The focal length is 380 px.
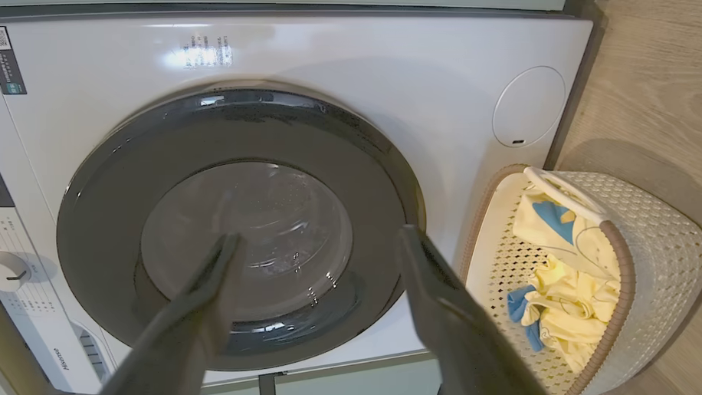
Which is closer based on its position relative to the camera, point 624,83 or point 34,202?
point 34,202

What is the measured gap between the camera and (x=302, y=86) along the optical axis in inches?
16.58

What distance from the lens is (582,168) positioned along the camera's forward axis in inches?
21.21

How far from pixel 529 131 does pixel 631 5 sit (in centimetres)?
18.4

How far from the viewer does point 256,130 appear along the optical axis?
0.391 meters

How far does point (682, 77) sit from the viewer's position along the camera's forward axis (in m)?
0.410

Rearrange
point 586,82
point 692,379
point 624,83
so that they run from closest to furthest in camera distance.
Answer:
1. point 692,379
2. point 624,83
3. point 586,82

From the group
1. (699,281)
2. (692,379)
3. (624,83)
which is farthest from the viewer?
(624,83)

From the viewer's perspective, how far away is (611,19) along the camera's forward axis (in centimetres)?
48.5

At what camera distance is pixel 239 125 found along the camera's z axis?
0.381m

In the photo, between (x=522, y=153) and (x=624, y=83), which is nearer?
(x=624, y=83)

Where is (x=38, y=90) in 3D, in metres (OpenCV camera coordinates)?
(-0.316, -0.108, 0.350)

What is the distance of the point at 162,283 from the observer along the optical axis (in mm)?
524

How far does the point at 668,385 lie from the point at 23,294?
2.674 ft

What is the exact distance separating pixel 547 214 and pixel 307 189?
0.946 ft

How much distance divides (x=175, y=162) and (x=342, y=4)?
0.810 feet

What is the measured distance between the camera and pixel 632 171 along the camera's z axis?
47.3 cm

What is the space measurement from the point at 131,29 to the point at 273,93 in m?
0.153

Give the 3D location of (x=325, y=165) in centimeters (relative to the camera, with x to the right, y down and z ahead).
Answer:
(-3.1, -3.8, 44.8)

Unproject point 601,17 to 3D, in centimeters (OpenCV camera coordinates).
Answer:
(32.2, -23.1, 49.0)

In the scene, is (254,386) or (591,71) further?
(254,386)

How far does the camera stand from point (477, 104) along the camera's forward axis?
1.609 feet

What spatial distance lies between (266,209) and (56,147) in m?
0.252
